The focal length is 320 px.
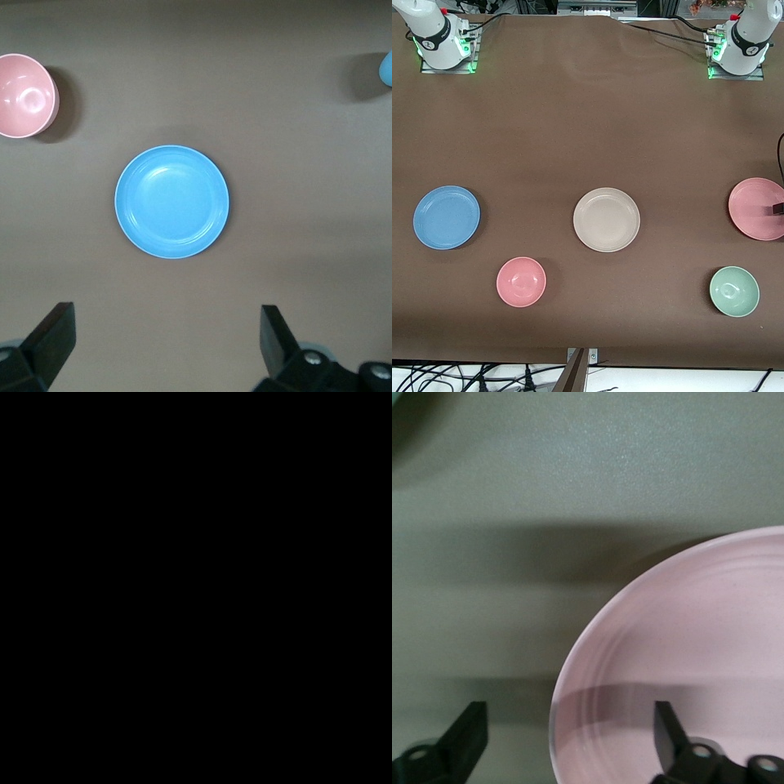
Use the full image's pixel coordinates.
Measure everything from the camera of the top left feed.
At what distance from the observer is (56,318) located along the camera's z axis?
130 millimetres

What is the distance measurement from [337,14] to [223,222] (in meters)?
0.394

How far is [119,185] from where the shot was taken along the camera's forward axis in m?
0.551

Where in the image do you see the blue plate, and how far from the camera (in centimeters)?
[171, 202], 56.4 centimeters

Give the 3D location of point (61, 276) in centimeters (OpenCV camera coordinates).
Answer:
(-25.7, 15.4, 59.6)

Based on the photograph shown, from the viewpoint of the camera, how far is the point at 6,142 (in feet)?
1.893

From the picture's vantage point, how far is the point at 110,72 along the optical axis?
55.3 centimetres

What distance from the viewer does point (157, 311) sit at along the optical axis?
1.942 feet

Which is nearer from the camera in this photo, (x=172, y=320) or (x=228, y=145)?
(x=228, y=145)

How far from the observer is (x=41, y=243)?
0.592 meters

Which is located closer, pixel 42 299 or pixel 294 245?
pixel 294 245

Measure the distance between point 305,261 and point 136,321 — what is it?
1.098 feet

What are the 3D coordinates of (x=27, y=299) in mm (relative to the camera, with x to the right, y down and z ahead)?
(-327, 201, 605)

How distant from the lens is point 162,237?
56.9 cm

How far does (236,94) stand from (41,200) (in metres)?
0.403

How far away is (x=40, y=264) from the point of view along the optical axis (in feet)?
1.958

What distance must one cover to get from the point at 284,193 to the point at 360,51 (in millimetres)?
265
